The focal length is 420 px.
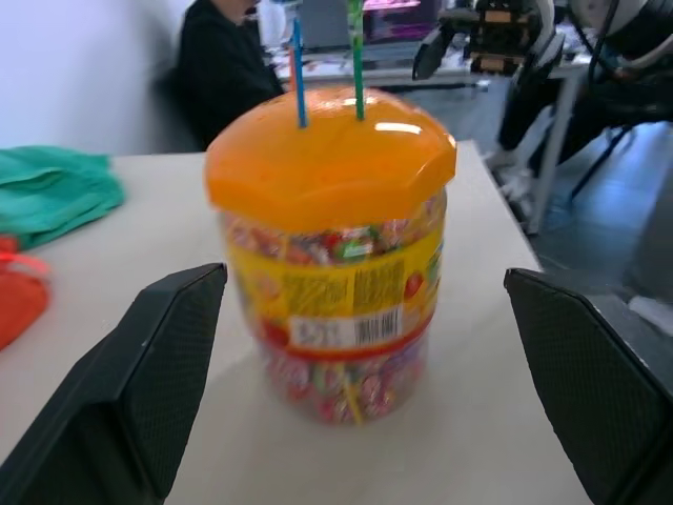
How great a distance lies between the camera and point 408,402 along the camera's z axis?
300 millimetres

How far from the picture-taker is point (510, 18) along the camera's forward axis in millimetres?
344

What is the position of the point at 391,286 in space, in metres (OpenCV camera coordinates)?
(0.028, 0.017, 0.211)

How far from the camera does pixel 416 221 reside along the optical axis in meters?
0.19

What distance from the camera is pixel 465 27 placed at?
14.47 inches

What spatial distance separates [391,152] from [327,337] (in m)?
0.11

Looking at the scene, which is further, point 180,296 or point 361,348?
point 361,348

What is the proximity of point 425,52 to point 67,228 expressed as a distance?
1.691 ft

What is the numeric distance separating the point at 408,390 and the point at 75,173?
0.57 meters

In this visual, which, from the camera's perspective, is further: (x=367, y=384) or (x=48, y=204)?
(x=48, y=204)

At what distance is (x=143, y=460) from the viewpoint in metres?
0.06

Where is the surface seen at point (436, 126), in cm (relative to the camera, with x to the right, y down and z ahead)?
(4.9, -6.2, 20.3)

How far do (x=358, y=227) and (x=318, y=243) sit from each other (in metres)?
0.02

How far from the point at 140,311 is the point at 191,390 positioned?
0.059 ft

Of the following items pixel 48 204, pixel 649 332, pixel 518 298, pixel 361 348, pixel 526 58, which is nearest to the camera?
pixel 649 332

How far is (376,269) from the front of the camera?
20.1 cm

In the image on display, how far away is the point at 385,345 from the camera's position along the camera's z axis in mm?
239

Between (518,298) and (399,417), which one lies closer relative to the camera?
(518,298)

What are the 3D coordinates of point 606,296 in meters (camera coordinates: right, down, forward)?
(0.048, 0.007, 0.073)

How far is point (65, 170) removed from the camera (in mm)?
591

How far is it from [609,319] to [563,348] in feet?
0.04

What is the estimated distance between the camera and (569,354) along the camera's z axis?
0.244 ft

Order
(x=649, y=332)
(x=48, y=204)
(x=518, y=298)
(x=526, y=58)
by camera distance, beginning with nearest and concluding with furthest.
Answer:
(x=649, y=332), (x=518, y=298), (x=526, y=58), (x=48, y=204)
